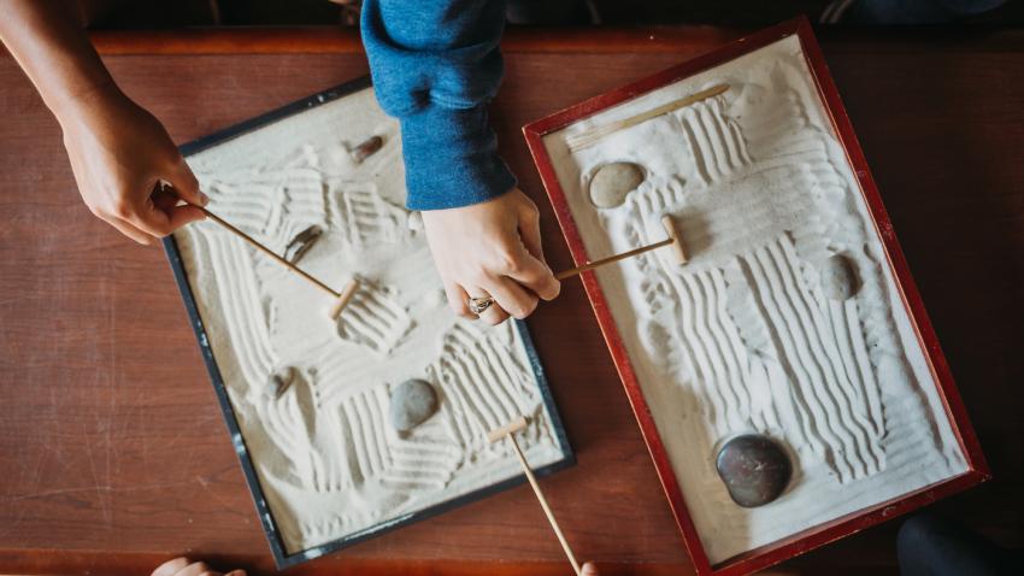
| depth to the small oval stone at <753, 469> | 25.9in |
